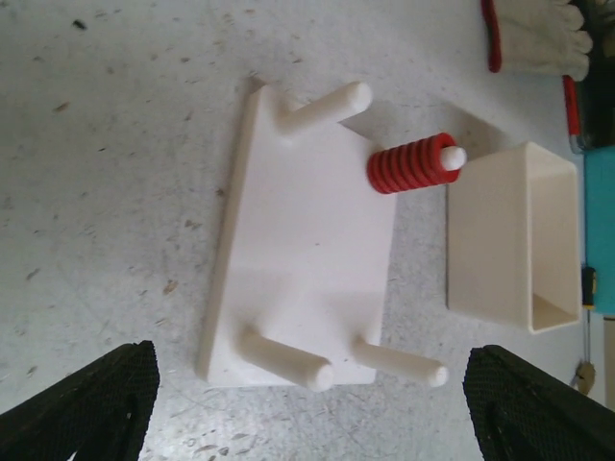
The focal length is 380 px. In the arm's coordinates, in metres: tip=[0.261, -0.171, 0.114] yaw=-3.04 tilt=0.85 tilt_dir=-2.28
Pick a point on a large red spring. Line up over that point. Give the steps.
Large red spring: pixel (408, 167)
Where the gripper would land: (172, 322)
Gap right in the picture ≈ 0.122 m
Gap up in the picture ≈ 0.086 m
Picture right, in the arm's axes = (cos(yaw), sin(yaw)) = (cos(-3.04), sin(-3.04)) = (-0.995, -0.101)
Picture up, in the arm's axes = (-sin(yaw), cos(yaw)) = (0.101, -0.995)
Move = gap right × picture right + gap up × picture up = 0.122 × (-0.995, -0.101) + 0.086 × (0.101, -0.995) = (-0.113, -0.098) m
New position = tip + move = (0.261, -0.171) + (-0.113, -0.098) = (0.148, -0.269) m
Distance to move = √((-0.113)² + (-0.098)²) = 0.150 m
Lined up before moving (within 0.02 m)? 0.150 ≥ 0.02, so no
